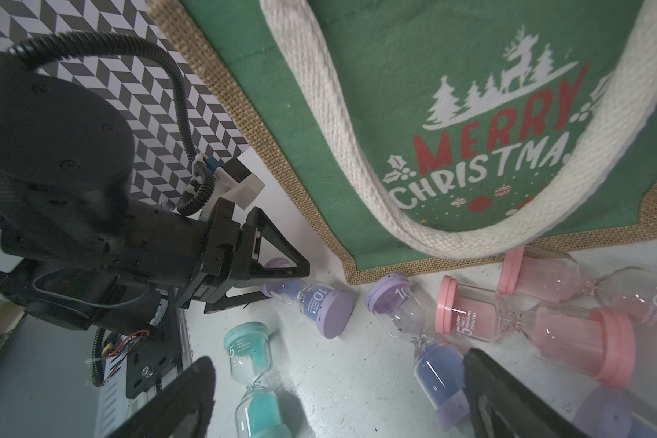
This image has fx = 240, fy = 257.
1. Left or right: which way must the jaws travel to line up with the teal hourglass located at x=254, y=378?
left
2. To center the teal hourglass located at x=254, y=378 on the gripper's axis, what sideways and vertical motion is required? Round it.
left by 0.07m, down by 0.14m
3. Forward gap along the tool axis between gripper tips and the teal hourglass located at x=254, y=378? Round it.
approximately 0.08m
